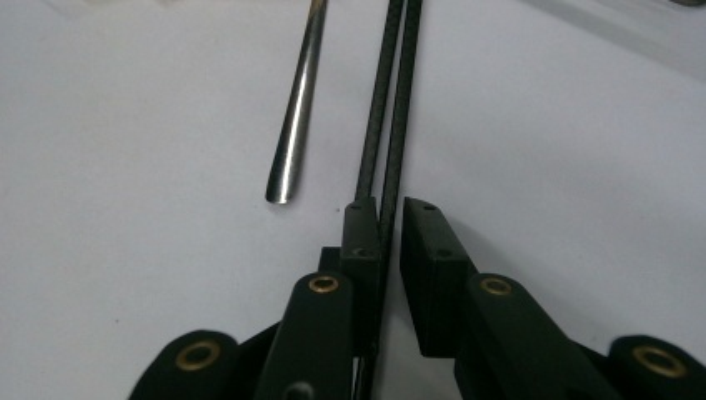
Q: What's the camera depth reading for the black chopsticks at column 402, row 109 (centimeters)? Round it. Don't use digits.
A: thirteen centimetres
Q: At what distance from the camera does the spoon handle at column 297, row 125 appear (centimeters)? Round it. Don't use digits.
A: thirteen centimetres
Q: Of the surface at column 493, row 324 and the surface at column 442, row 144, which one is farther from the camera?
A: the surface at column 442, row 144
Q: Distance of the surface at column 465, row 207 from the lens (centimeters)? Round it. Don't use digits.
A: twelve centimetres
